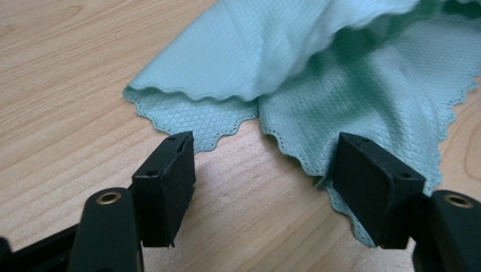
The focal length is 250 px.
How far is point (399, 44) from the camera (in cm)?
13.3
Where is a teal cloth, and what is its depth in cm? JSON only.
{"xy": [360, 67], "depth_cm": 10.8}
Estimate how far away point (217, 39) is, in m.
0.127
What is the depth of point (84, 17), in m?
0.165
